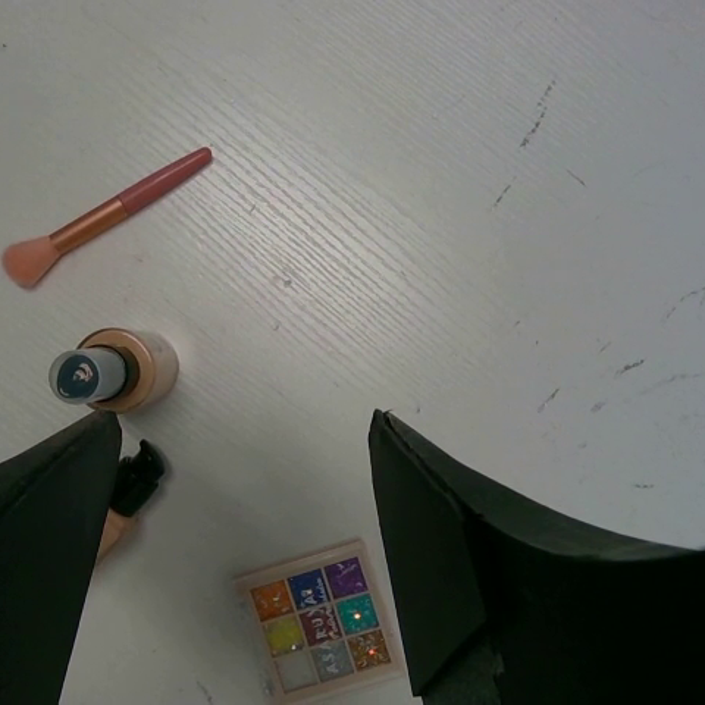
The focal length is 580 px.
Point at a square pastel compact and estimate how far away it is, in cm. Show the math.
Location: (319, 620)
Endpoints: (262, 644), (379, 605)
Size in the image = √((379 - 262)² + (644 - 605)²) = 123 px
Actual size ≈ 6.2 cm
Distance from the camera = focal length · actual size / size in the image = 580 · 6.2 / 123 = 29.2 cm
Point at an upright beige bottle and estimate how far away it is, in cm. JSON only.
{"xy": [113, 370], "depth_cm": 20.9}
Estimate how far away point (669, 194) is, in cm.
28.3
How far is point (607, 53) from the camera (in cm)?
28.2
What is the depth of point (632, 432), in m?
0.29
